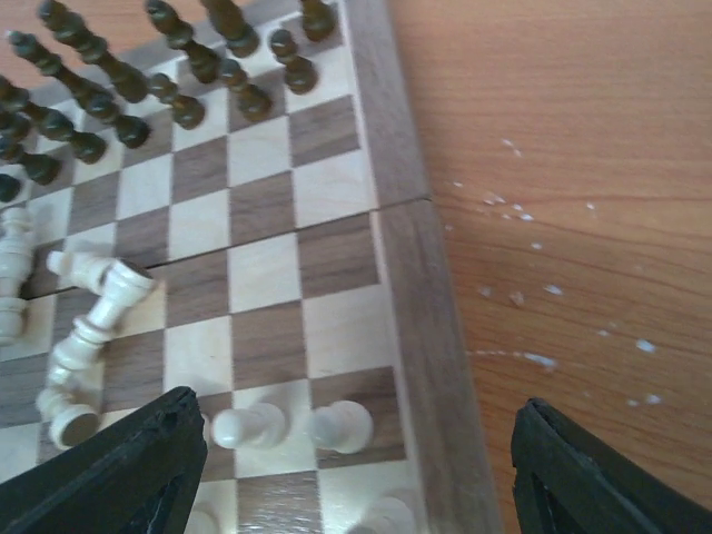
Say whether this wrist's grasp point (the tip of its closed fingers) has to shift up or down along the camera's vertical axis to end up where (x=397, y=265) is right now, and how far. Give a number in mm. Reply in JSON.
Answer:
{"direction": "up", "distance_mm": 32}

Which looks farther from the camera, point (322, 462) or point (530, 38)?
point (530, 38)

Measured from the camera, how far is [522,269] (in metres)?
0.169

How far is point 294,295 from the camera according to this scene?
0.166 meters

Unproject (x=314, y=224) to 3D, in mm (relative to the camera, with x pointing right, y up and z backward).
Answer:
(-16, 16, -174)

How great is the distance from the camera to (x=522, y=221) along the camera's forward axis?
0.574 feet

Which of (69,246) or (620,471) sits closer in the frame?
(620,471)

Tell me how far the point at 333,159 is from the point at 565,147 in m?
0.097

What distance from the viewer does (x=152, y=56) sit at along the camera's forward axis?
0.241 metres

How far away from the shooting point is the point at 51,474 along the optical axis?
5.6 centimetres

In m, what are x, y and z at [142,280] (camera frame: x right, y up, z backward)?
(-0.086, -0.006, -0.175)

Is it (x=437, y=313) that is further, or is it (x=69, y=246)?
(x=69, y=246)

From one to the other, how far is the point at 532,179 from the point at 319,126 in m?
0.093

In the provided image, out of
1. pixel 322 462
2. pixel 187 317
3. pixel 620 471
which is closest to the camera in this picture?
pixel 620 471

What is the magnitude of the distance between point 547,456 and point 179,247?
0.536 ft

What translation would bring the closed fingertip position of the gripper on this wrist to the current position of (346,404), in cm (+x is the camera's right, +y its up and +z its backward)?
(-0.4, -1.3, -4.7)

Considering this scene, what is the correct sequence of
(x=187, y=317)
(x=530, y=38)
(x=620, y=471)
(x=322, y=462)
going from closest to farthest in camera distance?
(x=620, y=471) → (x=322, y=462) → (x=187, y=317) → (x=530, y=38)

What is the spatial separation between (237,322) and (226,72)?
103 mm

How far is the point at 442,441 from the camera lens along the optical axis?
0.443 feet

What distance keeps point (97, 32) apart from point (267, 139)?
215 mm

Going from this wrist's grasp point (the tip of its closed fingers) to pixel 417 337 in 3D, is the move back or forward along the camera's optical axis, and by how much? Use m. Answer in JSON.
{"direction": "forward", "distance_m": 0.052}

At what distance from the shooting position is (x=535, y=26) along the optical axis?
20.3cm

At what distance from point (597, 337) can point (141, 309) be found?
18.0 cm

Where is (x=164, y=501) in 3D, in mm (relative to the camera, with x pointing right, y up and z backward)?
(-36, -44, -81)

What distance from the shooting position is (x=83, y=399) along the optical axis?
0.180m

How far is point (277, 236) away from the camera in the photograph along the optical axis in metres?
0.178

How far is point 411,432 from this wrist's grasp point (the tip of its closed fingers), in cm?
5.0
